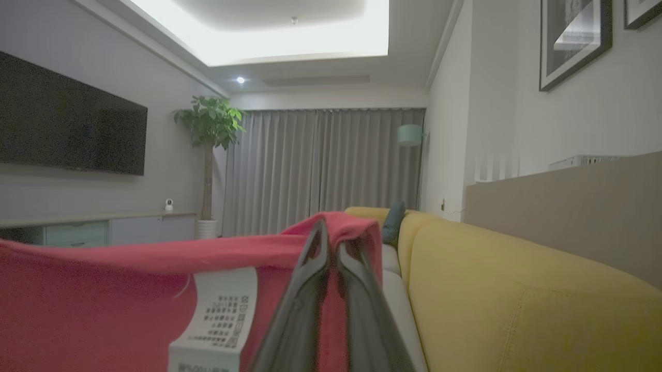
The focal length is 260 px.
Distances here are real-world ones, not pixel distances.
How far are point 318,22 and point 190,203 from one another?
8.639ft

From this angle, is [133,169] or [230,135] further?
[230,135]

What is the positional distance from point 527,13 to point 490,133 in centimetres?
70.1

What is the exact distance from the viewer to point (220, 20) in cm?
254.1

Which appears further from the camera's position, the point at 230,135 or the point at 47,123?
the point at 230,135

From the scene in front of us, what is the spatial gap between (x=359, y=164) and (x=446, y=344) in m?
3.242

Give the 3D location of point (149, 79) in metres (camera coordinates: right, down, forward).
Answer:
(-1.957, -1.370, 2.675)

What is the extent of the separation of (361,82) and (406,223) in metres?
2.454

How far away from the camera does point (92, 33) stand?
208.6 centimetres

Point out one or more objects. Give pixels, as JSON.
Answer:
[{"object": "white care label", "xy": [222, 315]}]

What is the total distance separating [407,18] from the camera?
2.222 m

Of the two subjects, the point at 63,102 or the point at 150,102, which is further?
the point at 150,102

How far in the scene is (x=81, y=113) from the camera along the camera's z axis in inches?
78.48

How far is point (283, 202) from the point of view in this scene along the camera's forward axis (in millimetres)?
3898

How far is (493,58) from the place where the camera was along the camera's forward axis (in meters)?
1.560

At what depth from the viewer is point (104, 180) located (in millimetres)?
2285

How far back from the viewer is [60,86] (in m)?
1.838

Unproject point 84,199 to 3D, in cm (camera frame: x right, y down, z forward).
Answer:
(-212.6, -6.9, 212.5)
